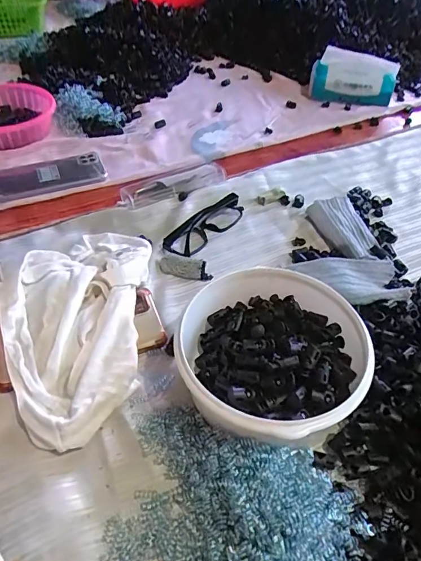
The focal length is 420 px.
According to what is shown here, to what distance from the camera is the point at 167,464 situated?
350mm

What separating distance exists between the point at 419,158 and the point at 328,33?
54.5cm

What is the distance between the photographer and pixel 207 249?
1.789ft

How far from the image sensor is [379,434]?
13.84 inches

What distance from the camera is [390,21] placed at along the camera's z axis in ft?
3.215

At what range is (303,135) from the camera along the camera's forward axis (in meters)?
0.792

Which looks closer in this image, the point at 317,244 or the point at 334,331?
the point at 334,331

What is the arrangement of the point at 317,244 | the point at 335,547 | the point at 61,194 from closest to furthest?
the point at 335,547 → the point at 317,244 → the point at 61,194

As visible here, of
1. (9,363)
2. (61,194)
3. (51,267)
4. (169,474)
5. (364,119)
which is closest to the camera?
(169,474)

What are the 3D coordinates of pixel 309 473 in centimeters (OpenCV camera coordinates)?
(7.8, 15.1, 32.6)

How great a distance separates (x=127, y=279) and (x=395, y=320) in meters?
0.280

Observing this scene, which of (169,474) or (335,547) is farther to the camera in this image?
(169,474)

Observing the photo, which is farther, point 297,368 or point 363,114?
point 363,114

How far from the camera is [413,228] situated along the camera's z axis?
1.885ft

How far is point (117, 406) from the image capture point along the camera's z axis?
15.08 inches

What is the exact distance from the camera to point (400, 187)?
0.643 m

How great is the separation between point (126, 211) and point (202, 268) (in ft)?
0.578

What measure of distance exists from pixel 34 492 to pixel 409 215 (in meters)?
0.566

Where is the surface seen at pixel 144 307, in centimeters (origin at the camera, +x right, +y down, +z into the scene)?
(-7.3, 3.0, 45.8)

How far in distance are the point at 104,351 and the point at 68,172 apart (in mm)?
442

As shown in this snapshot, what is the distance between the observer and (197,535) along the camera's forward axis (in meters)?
0.310

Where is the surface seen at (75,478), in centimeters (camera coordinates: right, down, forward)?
(-11.2, 16.4, 34.5)

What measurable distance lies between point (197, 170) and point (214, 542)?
1.659ft
